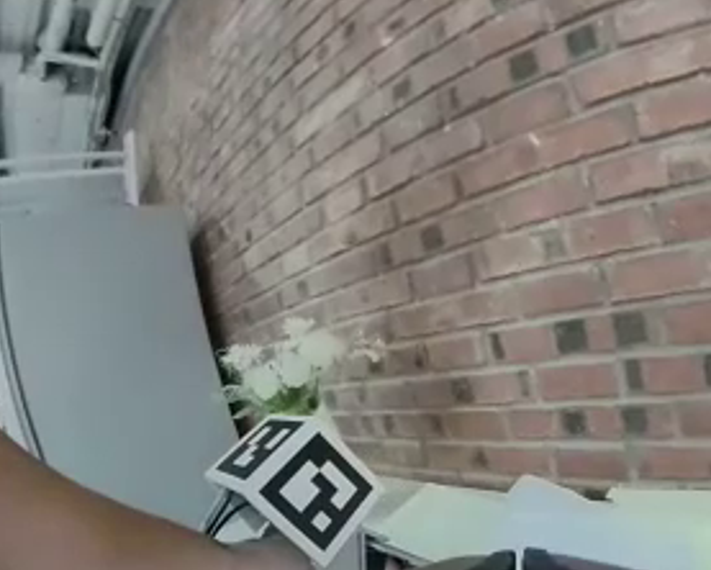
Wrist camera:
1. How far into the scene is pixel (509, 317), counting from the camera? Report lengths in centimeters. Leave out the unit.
47.7
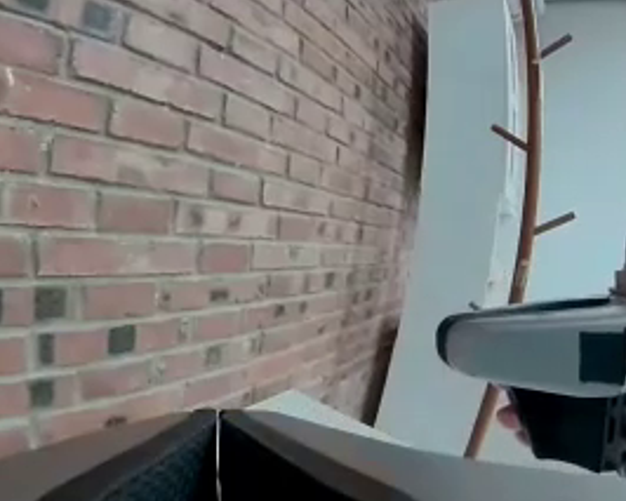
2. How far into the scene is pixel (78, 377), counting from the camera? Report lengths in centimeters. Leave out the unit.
36.5
